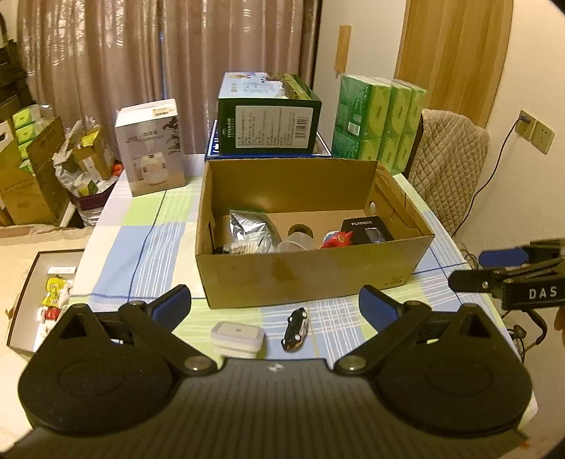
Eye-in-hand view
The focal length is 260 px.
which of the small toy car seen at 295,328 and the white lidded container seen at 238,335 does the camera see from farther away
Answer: The small toy car.
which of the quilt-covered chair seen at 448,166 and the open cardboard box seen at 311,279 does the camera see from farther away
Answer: The quilt-covered chair.
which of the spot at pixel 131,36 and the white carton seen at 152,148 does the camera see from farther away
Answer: The spot at pixel 131,36.
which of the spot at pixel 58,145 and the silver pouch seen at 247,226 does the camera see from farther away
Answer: The spot at pixel 58,145.
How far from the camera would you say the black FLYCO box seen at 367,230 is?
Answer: 457 millimetres.
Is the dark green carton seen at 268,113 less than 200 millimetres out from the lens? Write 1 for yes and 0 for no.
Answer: 0
